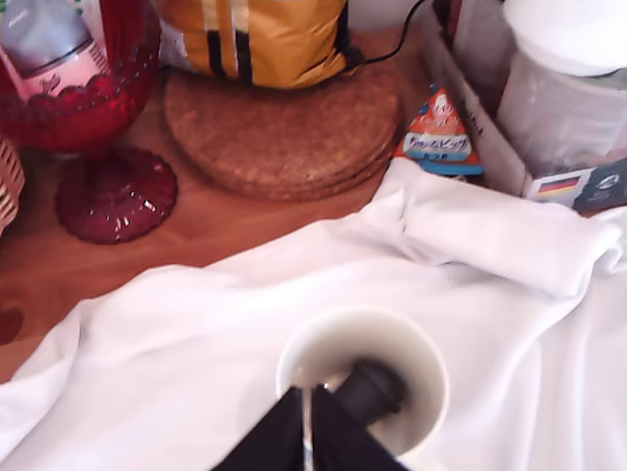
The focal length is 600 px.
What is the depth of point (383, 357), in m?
0.329
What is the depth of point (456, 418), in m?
0.351
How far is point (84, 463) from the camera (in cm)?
34.5
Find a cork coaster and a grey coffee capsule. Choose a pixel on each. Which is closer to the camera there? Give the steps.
Cork coaster: at (284, 126), depth ≈ 46.0 cm
Grey coffee capsule: at (371, 388), depth ≈ 33.1 cm
Comparison: 33.1 < 46.0
Closer to the camera: grey coffee capsule
